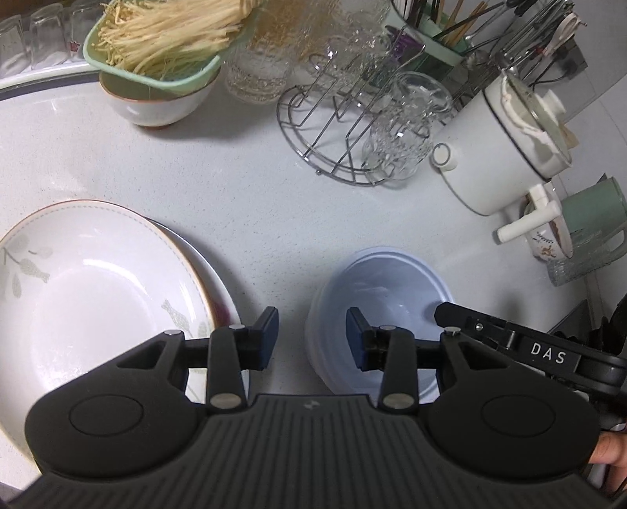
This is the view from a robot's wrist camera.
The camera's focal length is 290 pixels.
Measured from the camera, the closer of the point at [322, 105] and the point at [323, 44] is the point at [323, 44].
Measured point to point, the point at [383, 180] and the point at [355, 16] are 7.9 inches apart.
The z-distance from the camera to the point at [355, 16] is 9.8 inches.
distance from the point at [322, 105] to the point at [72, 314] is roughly 14.0 inches
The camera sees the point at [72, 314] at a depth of 6.1 inches.
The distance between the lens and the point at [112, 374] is 2.4 inches.
